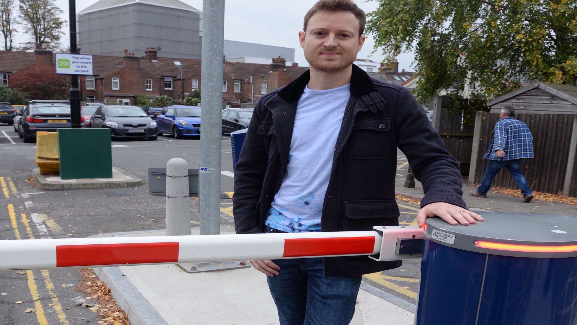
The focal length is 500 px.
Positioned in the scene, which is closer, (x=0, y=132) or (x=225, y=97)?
(x=0, y=132)

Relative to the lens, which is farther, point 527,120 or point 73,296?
point 527,120

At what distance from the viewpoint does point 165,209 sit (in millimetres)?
8203

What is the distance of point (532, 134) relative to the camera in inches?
410

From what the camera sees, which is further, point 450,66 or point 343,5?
point 450,66

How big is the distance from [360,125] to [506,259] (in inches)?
30.2

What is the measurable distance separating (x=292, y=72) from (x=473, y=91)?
159ft

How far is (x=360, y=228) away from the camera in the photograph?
1925mm

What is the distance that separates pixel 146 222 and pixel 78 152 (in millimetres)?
3338

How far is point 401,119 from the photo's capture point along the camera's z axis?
1938 millimetres

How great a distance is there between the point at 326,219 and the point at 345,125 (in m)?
0.37

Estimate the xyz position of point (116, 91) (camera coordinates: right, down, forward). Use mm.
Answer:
(-18426, -7579, 53219)

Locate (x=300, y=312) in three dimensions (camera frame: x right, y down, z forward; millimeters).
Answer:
(55, 659, 2189)

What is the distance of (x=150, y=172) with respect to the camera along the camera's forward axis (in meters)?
5.10

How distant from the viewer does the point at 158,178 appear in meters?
5.13

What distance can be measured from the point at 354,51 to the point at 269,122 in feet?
1.53

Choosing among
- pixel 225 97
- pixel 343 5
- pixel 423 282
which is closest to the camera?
pixel 423 282

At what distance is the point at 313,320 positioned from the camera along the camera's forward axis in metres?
2.01

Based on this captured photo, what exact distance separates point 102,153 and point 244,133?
17.9 feet

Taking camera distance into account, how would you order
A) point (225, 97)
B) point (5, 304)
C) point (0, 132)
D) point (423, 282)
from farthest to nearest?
point (225, 97) > point (0, 132) > point (5, 304) > point (423, 282)

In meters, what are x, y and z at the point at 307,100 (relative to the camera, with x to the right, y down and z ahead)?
(0.08, -0.26, 2.08)

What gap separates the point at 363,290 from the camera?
14.8 feet

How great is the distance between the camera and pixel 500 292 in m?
1.36
